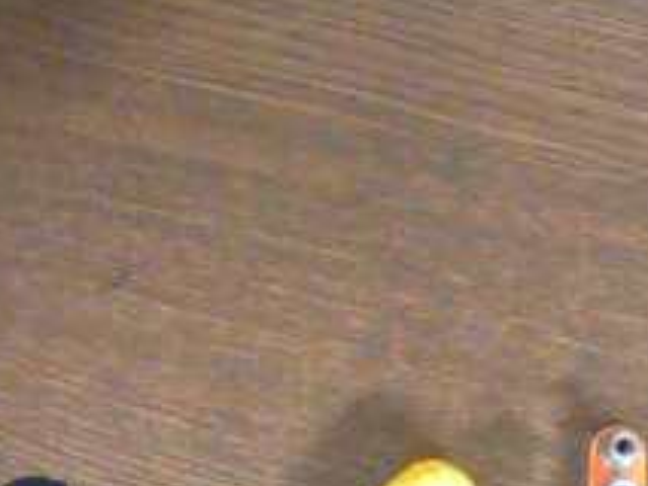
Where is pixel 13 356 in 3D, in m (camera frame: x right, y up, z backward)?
(-0.086, -0.032, -0.316)

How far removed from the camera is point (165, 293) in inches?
12.46

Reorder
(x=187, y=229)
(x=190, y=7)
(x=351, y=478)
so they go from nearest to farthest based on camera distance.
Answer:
(x=351, y=478) → (x=187, y=229) → (x=190, y=7)

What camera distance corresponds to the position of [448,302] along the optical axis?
0.996 ft

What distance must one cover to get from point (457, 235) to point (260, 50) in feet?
0.303

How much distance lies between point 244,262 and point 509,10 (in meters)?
0.122

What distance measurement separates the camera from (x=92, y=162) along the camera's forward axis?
0.333m

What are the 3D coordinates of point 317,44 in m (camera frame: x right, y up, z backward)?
(-0.001, 0.067, -0.336)

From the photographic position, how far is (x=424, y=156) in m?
0.319

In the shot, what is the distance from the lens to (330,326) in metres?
0.306

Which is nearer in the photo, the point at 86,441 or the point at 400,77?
the point at 86,441

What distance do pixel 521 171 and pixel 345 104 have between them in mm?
62

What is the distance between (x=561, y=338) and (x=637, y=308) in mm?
26

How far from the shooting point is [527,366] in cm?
29.4

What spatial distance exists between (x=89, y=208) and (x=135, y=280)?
0.094 ft

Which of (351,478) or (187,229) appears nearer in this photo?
(351,478)

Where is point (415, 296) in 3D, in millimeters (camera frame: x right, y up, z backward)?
(29, -16, -306)

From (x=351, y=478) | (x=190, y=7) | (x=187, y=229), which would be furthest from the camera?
(x=190, y=7)

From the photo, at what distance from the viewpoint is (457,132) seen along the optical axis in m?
0.321

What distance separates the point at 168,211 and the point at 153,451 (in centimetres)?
7.2

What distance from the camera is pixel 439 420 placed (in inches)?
11.56

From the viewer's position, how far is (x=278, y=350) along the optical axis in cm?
30.6
